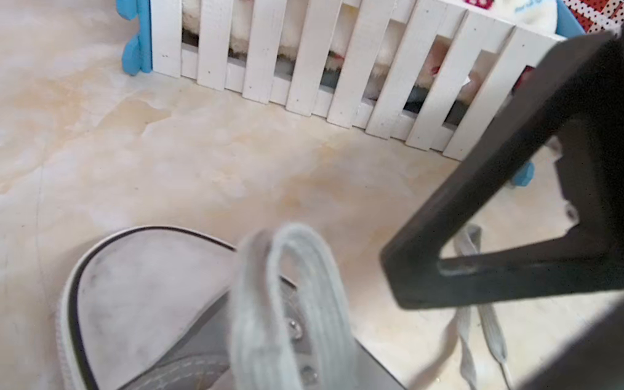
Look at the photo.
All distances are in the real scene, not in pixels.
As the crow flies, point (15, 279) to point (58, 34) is 18.9 cm.
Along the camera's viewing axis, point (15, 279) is 18.4 cm out.
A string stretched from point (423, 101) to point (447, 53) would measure 4.2 cm.
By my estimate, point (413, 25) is 25.5 cm from the camera.
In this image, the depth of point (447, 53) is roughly 26.5 cm.
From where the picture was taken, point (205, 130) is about 27.2 cm away.
